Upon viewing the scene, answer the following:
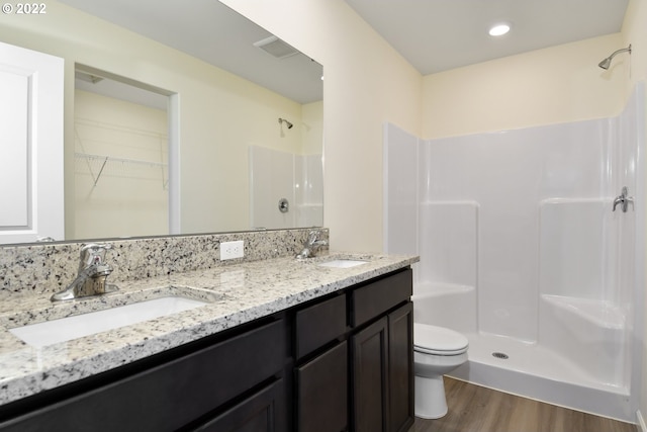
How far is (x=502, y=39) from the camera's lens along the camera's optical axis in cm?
267

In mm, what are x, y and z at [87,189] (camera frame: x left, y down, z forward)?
(725, -81, 1070)

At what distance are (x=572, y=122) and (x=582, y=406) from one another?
199 cm

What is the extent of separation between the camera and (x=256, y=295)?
0.90 meters

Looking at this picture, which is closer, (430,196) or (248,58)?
(248,58)

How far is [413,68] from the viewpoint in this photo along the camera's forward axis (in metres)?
3.18

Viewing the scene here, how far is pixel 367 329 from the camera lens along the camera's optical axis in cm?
133

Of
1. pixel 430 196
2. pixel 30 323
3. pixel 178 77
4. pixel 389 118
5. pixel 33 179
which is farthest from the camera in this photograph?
pixel 430 196

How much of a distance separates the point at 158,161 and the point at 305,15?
119cm

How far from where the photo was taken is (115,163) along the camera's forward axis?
114 cm

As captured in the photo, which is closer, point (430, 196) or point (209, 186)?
point (209, 186)

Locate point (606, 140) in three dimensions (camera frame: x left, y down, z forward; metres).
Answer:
(-2.10, -0.56, 2.59)

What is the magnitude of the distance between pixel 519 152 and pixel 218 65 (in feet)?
8.24

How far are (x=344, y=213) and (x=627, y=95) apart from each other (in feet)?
6.91

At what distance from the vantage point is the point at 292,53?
5.97 feet

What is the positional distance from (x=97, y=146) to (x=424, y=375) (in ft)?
6.48

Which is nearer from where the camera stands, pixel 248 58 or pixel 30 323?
pixel 30 323

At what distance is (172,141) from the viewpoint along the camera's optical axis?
1317 mm

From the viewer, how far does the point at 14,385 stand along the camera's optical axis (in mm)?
448

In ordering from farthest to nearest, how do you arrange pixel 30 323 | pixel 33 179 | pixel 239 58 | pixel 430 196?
pixel 430 196 → pixel 239 58 → pixel 33 179 → pixel 30 323

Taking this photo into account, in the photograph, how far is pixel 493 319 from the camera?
2941 millimetres

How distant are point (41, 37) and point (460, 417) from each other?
2.52 m

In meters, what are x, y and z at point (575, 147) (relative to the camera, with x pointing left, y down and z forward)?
(-1.95, -0.53, 2.70)
